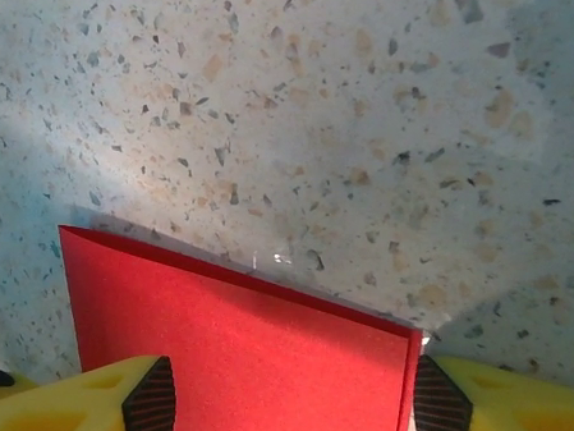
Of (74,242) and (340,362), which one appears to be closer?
(340,362)

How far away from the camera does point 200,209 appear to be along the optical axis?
11.1 centimetres

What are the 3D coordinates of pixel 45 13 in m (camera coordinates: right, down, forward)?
(-0.059, -0.049, 0.119)

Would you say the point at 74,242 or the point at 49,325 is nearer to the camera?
the point at 74,242

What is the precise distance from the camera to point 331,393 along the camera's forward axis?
0.103m

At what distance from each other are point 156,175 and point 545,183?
0.080 m

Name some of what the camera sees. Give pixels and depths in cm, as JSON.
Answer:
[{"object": "speckled table", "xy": [260, 37], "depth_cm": 9.2}]

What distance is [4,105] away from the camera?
5.40 inches

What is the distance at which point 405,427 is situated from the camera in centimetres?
9.8

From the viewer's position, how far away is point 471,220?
0.082m

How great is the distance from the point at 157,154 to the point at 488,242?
72 mm

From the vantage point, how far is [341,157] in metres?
0.090

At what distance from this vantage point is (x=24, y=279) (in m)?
0.156

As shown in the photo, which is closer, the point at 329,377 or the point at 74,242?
the point at 329,377

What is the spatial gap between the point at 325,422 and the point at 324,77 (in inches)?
2.76

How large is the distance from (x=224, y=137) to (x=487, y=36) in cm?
5.3

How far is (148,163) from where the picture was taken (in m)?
0.115

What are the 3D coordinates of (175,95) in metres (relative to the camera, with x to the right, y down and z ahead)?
(-0.024, -0.026, 0.105)
